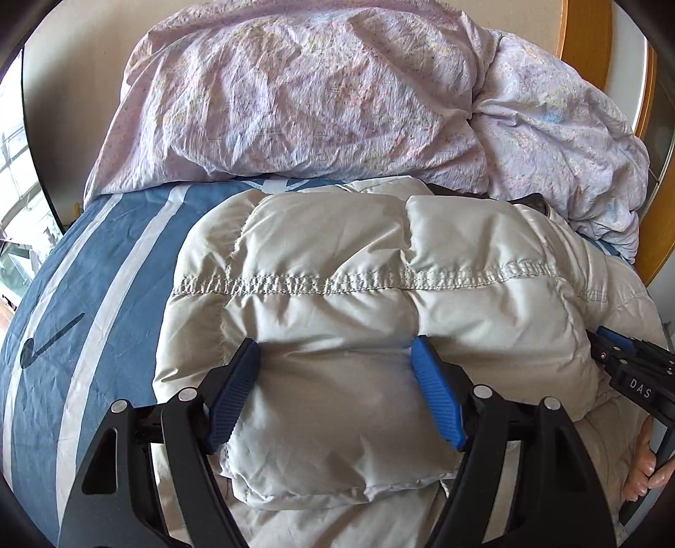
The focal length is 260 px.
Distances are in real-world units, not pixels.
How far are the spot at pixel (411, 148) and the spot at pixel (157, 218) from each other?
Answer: Around 0.304 meters.
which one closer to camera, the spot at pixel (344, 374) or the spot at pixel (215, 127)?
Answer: The closer one is the spot at pixel (344, 374).
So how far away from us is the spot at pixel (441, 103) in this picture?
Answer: The spot at pixel (441, 103) sits about 0.260 meters away.
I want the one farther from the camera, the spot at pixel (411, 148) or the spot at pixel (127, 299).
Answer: It would be the spot at pixel (411, 148).
